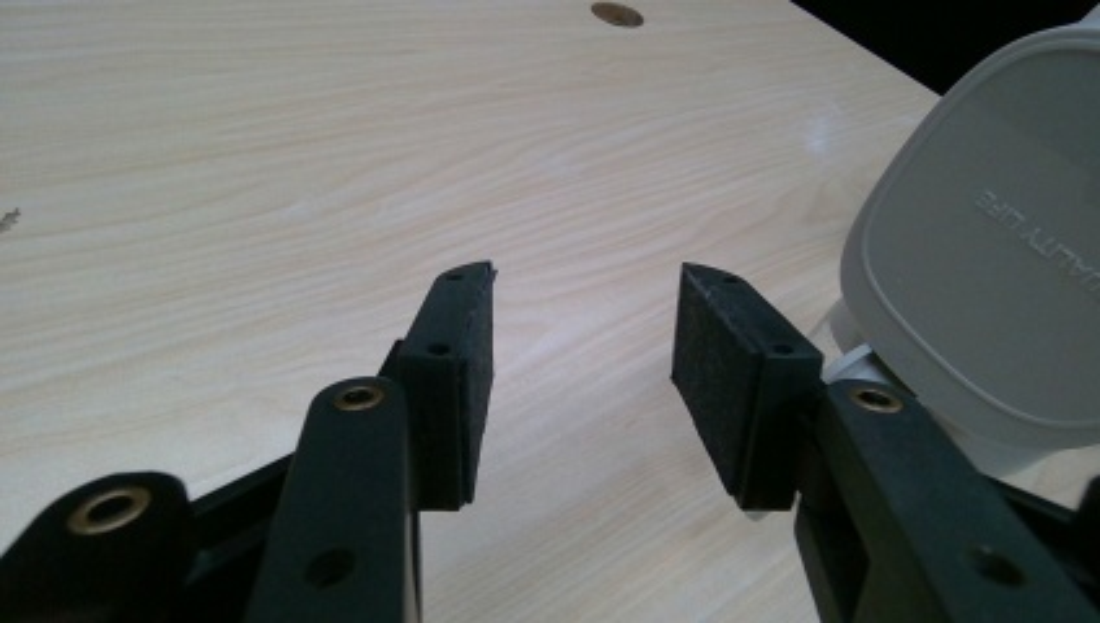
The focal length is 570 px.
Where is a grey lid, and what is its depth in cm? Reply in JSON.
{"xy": [971, 253], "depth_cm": 12.9}
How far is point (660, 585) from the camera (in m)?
0.199
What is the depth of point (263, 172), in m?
0.291
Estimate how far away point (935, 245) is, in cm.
13.6
